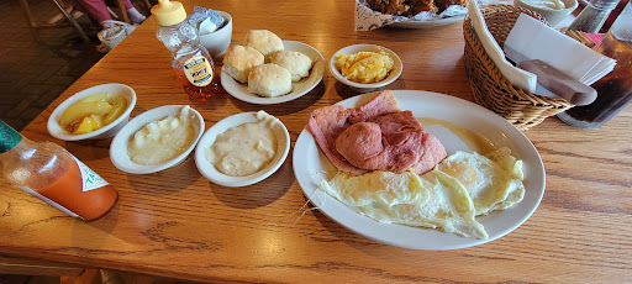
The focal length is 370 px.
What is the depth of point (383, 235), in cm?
37.7
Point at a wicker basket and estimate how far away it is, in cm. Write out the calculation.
Pixel: (495, 80)
Opposite edges: (480, 8), (528, 127)
Size in the image = √((528 − 480)² + (127 − 8)²) = 128 px
Real size ≈ 16.9 cm
Depth = focal length × real size / size in the image = 370 × 16.9 / 128 = 48.9 cm
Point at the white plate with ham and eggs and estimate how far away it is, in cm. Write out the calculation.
Pixel: (428, 189)
Opposite edges: (293, 162), (542, 184)
Size in the image = √((542 − 293)² + (184 − 162)²) = 250 px
Real size ≈ 27.9 cm
Depth = focal length × real size / size in the image = 370 × 27.9 / 250 = 41.3 cm
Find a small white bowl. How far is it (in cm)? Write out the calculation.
Pixel: (246, 179)
Opposite edges: (195, 159), (289, 143)
Size in the image = √((289 − 195)² + (159 − 143)²) = 95 px
Real size ≈ 11.6 cm
Depth = focal length × real size / size in the image = 370 × 11.6 / 95 = 45.2 cm
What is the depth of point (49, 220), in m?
0.428
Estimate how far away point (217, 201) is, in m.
0.443
